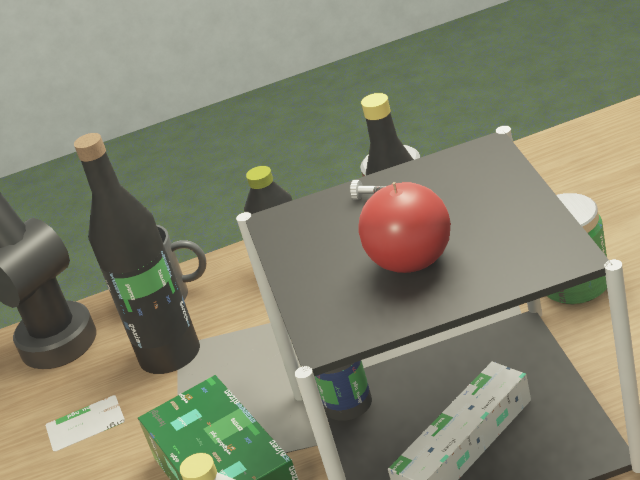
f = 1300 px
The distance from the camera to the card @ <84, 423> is 1.49 meters.
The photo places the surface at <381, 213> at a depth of 1.13 meters.
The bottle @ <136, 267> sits 1.44 meters from the camera.
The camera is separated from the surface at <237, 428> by 1.33 meters.
